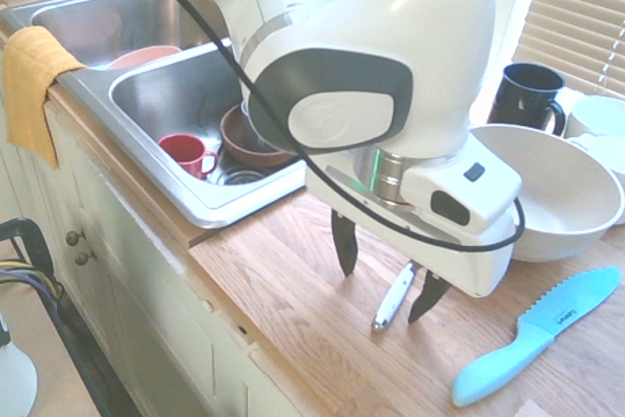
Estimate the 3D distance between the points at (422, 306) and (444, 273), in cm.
6.7
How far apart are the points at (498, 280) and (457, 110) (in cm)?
15.0
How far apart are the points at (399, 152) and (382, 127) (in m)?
0.049
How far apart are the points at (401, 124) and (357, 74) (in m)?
0.056
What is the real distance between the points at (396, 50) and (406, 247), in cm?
20.3
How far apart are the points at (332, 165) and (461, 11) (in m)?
0.206
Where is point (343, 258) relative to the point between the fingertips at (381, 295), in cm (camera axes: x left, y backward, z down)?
3.9, -0.3, -3.8
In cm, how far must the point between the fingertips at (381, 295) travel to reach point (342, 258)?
5.5
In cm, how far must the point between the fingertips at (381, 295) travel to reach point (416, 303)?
5.9
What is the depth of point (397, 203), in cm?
44.0
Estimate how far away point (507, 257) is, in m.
0.419
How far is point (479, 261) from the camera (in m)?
0.407
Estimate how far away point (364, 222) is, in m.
0.499
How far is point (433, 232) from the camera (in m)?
0.442
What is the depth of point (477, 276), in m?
0.419
